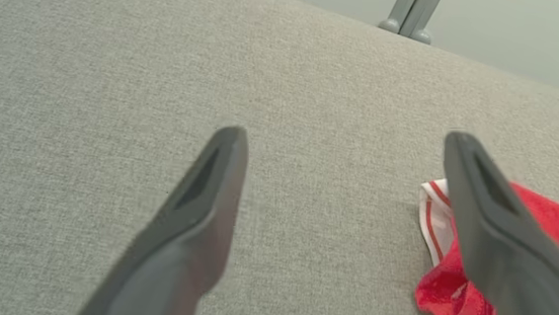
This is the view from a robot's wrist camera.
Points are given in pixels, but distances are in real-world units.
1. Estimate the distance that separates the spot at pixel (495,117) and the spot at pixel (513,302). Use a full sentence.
The direct distance between the spot at pixel (495,117) and the spot at pixel (513,302) works out to 16.2 inches.
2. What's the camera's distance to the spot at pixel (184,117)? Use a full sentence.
The distance from the camera to the spot at pixel (184,117) is 12.5 inches.
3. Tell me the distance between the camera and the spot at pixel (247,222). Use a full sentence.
The spot at pixel (247,222) appears at a camera distance of 11.0 inches.
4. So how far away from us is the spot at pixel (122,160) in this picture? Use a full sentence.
The spot at pixel (122,160) lies at roughly 11.2 inches from the camera.
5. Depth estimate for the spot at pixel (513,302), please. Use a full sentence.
The camera's distance to the spot at pixel (513,302) comes out to 2.8 inches.
